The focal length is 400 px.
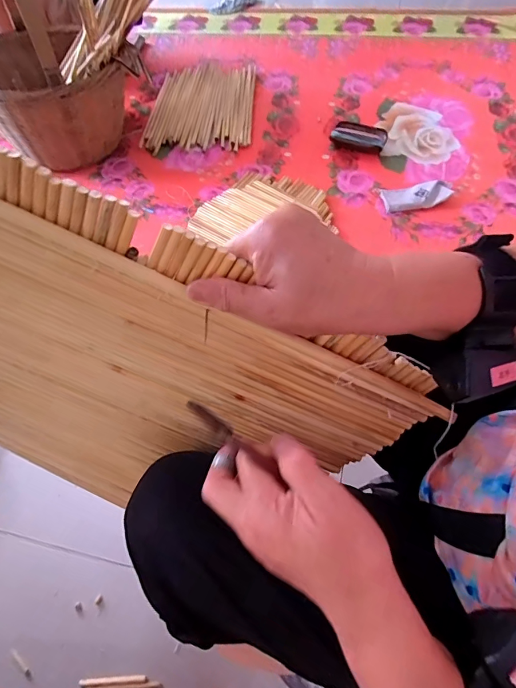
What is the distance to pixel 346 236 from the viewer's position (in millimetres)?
1021

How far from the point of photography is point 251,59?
144.1 cm

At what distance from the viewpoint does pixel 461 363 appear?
255 mm

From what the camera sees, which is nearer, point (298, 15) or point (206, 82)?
point (206, 82)

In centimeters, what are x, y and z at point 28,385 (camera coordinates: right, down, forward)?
(-22.9, 4.2, 40.3)

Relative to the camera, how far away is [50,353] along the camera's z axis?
1.127ft

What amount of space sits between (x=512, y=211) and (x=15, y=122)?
127.6 cm

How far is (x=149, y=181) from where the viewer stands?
1139 mm

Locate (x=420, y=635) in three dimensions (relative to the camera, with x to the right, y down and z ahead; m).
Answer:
(0.088, 0.157, 0.218)

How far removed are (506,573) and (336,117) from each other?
1.296 metres

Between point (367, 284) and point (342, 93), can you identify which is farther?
point (342, 93)

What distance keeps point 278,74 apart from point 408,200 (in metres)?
0.744

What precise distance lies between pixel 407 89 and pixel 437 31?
42.3 centimetres

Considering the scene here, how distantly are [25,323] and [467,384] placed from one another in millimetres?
323

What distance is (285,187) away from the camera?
107.0 cm

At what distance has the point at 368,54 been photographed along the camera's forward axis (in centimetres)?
142.4

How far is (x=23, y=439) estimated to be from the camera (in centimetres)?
52.6

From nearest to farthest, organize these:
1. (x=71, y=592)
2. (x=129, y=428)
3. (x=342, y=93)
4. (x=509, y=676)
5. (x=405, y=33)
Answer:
(x=509, y=676)
(x=129, y=428)
(x=71, y=592)
(x=342, y=93)
(x=405, y=33)

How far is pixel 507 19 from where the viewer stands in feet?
4.755

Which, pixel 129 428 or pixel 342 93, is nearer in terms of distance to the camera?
pixel 129 428

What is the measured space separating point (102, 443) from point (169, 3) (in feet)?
6.893

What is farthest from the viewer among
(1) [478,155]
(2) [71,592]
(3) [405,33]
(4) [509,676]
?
(3) [405,33]

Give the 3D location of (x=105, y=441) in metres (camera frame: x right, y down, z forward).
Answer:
(-0.177, 0.113, 0.467)
